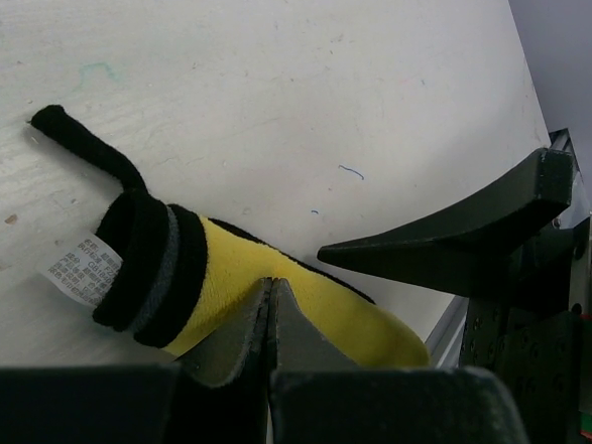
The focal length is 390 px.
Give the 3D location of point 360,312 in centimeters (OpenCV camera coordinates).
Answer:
(2.8, 4.0, 17.2)

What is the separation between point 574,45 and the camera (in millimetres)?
540

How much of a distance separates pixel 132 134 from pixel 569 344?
163 millimetres

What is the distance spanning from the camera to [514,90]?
0.482 metres

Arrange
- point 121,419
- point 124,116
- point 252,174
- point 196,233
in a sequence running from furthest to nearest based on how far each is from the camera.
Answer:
point 252,174 > point 124,116 > point 196,233 > point 121,419

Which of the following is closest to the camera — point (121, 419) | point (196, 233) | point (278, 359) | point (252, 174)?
point (121, 419)

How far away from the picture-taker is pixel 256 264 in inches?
5.58

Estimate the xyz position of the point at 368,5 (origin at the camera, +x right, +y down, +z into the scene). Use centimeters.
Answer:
(5.4, -16.1, 28.8)

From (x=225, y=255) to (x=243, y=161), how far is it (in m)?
0.074

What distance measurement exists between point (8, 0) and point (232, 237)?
0.376ft

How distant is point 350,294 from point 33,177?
0.428 ft

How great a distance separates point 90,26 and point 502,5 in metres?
0.525

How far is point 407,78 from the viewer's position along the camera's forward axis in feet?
1.023

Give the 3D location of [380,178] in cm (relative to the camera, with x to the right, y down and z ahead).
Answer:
(5.8, -3.0, 26.9)

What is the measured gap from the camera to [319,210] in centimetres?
22.5

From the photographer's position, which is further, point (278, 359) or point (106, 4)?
point (106, 4)

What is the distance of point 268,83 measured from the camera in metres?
0.213

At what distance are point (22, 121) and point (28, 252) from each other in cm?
4.6

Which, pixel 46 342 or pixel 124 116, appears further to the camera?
pixel 124 116

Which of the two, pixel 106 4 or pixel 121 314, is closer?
pixel 121 314

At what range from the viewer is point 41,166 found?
13.7cm

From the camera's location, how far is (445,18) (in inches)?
14.70

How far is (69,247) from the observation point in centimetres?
13.9
